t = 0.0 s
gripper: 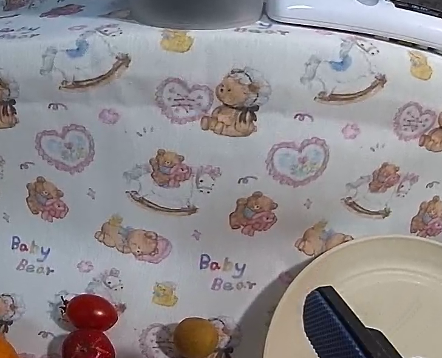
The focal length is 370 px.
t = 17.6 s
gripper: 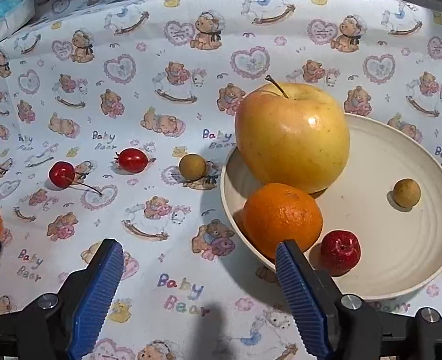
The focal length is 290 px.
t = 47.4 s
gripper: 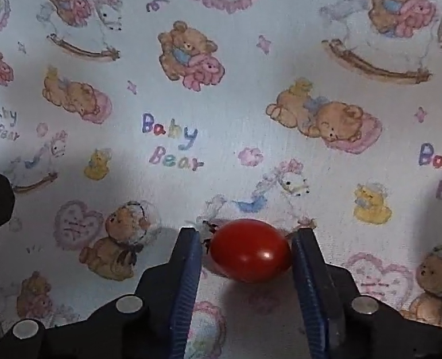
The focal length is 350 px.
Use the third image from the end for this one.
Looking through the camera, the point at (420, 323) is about two hundred millimetres away.
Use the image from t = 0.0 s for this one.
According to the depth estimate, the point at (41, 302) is two hundred three millimetres from the camera.
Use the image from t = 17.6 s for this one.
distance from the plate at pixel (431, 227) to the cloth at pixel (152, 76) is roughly two hundred eighty-seven millimetres
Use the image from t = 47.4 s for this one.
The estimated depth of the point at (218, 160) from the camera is one hundred sixty-one millimetres.
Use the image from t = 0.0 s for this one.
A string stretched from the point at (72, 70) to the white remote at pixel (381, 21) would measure one hundred sixty-seven millimetres.
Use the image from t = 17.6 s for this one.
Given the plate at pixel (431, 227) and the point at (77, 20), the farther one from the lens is the point at (77, 20).
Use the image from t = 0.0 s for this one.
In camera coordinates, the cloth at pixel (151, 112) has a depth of one hundred eighty-nine millimetres.
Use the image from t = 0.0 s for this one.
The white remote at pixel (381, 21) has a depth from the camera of one hundred seventy-eight millimetres.
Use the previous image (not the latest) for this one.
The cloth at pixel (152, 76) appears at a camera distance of two hundred seventy millimetres.
